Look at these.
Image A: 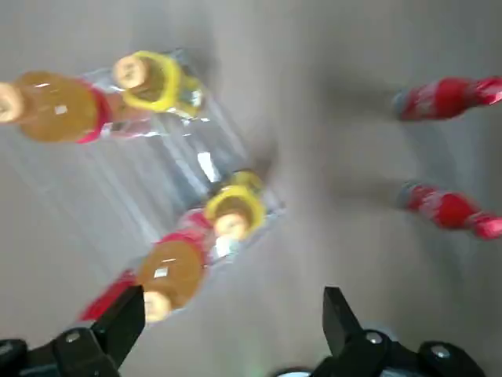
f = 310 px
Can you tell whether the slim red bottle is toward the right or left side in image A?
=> Right.
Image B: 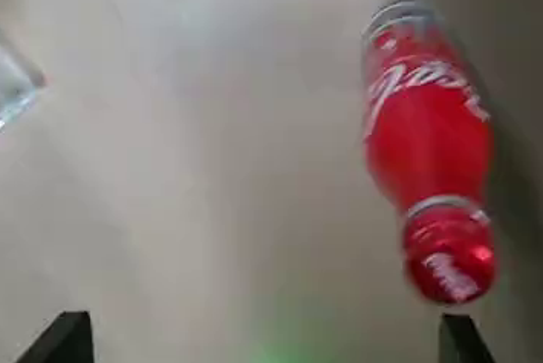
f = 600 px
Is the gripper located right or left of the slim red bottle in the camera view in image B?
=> Left.
